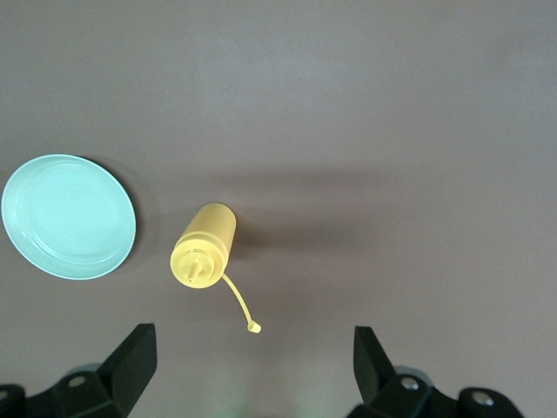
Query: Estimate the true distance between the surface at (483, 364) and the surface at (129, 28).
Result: Approx. 816 millimetres.
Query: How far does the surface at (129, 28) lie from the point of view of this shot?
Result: Approx. 463 millimetres.
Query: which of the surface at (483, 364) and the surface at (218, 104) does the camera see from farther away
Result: The surface at (483, 364).
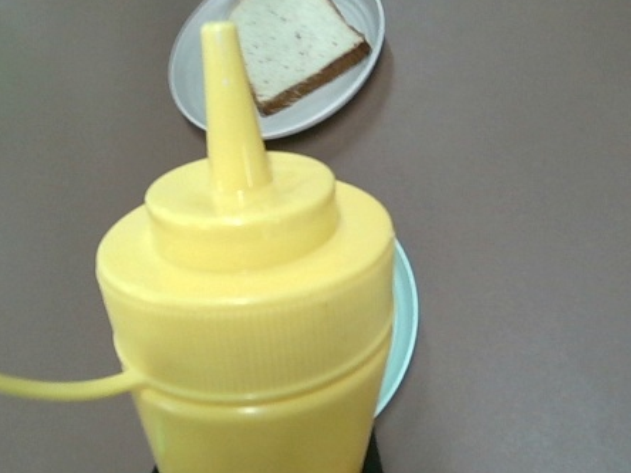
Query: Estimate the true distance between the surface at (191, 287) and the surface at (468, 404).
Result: Approx. 294 millimetres.
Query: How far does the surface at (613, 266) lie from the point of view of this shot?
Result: Approx. 356 millimetres.
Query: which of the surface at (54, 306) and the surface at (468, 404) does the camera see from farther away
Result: The surface at (54, 306).
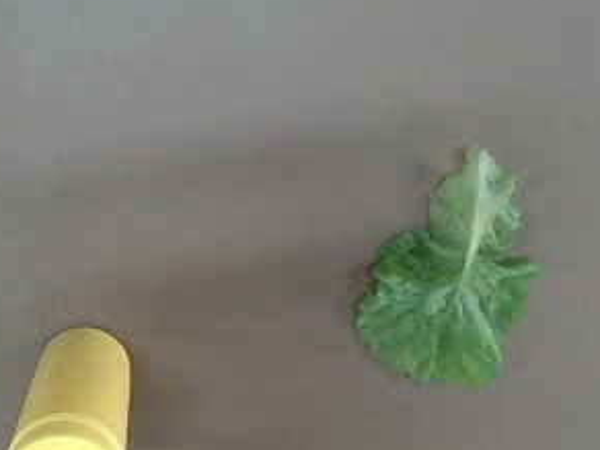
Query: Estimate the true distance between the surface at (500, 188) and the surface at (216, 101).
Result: Approx. 200 millimetres.
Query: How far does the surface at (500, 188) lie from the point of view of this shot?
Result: Approx. 556 millimetres.
